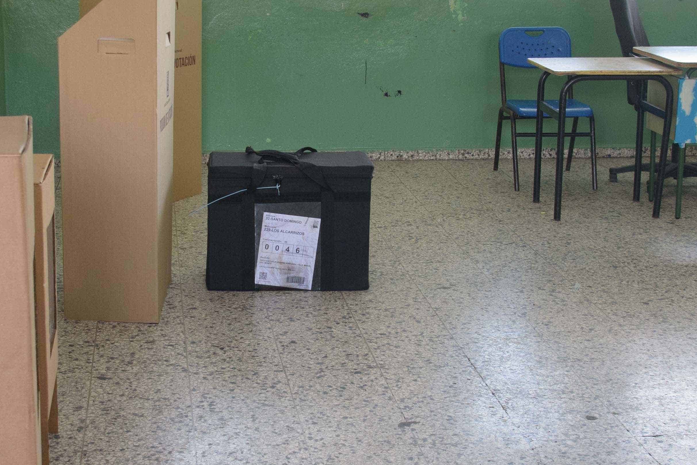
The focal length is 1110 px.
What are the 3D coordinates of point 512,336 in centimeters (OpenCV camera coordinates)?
(56, 36, 389)

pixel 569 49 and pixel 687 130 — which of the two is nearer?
pixel 687 130

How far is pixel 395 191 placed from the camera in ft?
19.6

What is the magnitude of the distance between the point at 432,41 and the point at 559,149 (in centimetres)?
151

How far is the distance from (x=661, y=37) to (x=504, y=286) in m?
3.08

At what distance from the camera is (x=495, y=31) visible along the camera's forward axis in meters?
6.68

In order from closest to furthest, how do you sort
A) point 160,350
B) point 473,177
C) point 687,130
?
1. point 160,350
2. point 687,130
3. point 473,177

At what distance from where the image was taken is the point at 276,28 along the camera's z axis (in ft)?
21.2

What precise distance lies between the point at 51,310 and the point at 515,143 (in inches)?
152

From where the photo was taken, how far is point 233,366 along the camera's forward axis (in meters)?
3.52

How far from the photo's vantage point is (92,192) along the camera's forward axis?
146 inches

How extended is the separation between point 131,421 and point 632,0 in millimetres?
3987

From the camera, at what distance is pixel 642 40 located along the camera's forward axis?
602cm

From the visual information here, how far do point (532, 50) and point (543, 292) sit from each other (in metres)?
2.44

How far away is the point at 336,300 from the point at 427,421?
1102 millimetres

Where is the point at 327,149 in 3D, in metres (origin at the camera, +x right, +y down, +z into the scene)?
(-0.13, -0.51, 6.77)

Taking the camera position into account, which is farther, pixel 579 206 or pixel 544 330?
pixel 579 206

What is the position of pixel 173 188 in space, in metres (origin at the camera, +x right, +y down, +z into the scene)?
(-0.89, -0.22, 5.55)

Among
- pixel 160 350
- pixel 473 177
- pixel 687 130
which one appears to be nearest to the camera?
pixel 160 350

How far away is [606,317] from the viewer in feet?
13.5

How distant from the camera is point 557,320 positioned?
4068mm

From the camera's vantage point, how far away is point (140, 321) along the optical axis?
388 cm

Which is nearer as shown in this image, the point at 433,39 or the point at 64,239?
the point at 64,239
